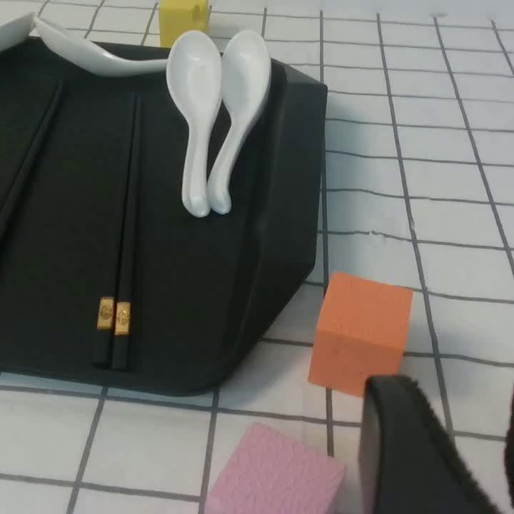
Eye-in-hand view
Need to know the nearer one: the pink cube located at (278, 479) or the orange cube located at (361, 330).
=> The pink cube.
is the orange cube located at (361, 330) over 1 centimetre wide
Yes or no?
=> Yes.
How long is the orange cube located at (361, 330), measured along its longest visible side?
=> 5 centimetres.
